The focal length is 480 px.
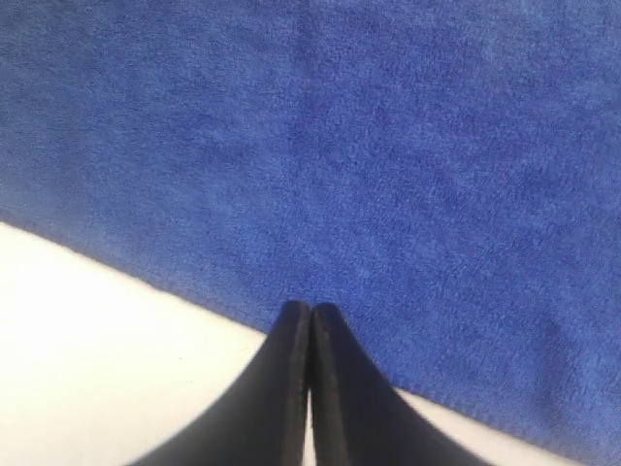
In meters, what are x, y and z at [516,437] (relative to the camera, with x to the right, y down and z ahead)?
(0.092, 0.100, 0.215)

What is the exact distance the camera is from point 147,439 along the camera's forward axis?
227mm

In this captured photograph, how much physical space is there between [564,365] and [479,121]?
11.5 centimetres

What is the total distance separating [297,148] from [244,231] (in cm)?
4.8

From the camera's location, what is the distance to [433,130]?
0.227 metres

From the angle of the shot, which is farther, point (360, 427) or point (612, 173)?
point (612, 173)

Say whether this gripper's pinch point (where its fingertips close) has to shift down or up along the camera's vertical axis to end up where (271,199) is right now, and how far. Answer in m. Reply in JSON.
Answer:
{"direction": "up", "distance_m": 0.038}

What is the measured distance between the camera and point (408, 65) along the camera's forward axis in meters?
0.231

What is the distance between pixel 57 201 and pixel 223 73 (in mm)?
105

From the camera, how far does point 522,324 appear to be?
0.217 m

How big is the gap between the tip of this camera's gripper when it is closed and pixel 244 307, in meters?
0.114

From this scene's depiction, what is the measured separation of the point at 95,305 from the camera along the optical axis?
235 mm

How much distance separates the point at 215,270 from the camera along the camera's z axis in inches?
9.11

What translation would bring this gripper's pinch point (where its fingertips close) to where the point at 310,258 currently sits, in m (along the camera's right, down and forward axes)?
(0.001, -0.010, 0.108)

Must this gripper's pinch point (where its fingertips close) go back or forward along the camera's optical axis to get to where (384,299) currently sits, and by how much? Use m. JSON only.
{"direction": "forward", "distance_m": 0.103}

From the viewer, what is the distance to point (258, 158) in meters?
0.234

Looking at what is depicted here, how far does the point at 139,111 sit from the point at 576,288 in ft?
0.734

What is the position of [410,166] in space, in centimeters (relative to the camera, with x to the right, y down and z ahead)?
(4.8, -2.2, 22.7)

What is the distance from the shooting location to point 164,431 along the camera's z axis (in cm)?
22.7

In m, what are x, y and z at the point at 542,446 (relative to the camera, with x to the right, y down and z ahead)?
(0.103, 0.103, 0.213)

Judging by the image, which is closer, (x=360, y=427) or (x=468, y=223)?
(x=360, y=427)

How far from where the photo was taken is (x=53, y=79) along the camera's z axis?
0.808ft

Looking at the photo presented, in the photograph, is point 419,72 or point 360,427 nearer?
point 360,427

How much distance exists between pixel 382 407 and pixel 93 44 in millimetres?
241

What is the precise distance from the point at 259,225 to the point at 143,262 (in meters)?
0.060
